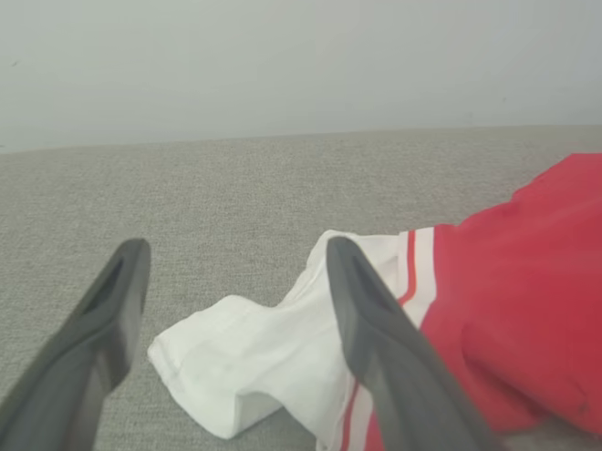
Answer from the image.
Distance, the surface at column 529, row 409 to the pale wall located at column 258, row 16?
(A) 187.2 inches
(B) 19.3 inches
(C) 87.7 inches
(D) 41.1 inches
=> (B)
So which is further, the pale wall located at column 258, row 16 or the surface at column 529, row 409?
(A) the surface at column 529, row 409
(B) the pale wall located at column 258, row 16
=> (B)
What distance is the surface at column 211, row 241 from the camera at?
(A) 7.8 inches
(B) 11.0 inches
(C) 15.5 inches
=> (B)
